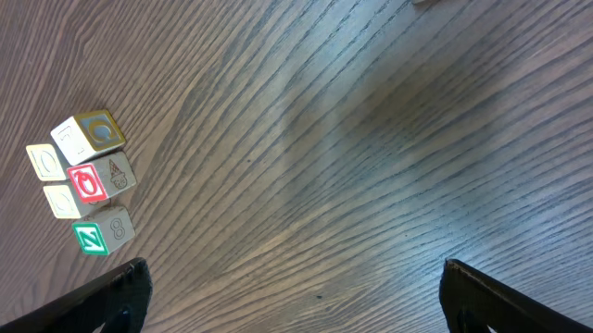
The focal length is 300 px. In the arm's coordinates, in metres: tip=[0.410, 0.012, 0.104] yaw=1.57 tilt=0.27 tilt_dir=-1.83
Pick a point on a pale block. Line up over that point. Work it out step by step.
Pale block: at (104, 229)
Spot straight below the gripper: (339, 161)
Offset right in the image ≈ -0.189 m
Offset up in the image ≈ -0.072 m
Image right, in the arm's axes = (cos(yaw), sin(yaw)) = (cos(1.57), sin(1.57)) = (0.001, 1.000)
Image up, in the arm's axes = (-sin(yaw), cos(yaw)) = (-1.000, 0.001)
Move = offset right × image right + offset up × image up = -0.189 × (0.001, 1.000) + (-0.072) × (-1.000, 0.001) = (0.072, -0.189) m
New position = tip + move = (0.410, 0.012) + (0.072, -0.189) = (0.482, -0.177) m
Distance to move = √(0.072² + (-0.189)²) = 0.202 m
Lined up before moving (within 0.02 m)? 0.202 ≥ 0.02, so no
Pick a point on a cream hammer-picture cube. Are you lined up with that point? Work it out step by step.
Cream hammer-picture cube: at (87, 135)
Spot straight below the gripper: (339, 161)
Offset right in the image ≈ -0.176 m
Offset up in the image ≈ 0.011 m
Image right, in the arm's axes = (cos(yaw), sin(yaw)) = (cos(1.57), sin(1.57)) = (0.001, 1.000)
Image up, in the arm's axes = (-sin(yaw), cos(yaw)) = (-1.000, 0.001)
Move = offset right × image right + offset up × image up = -0.176 × (0.001, 1.000) + 0.011 × (-1.000, 0.001) = (-0.011, -0.176) m
New position = tip + move = (0.410, 0.012) + (-0.011, -0.176) = (0.399, -0.164) m
Distance to move = √((-0.011)² + (-0.176)²) = 0.176 m
Lined up (within 0.02 m)? 0.176 ≥ 0.02, so no
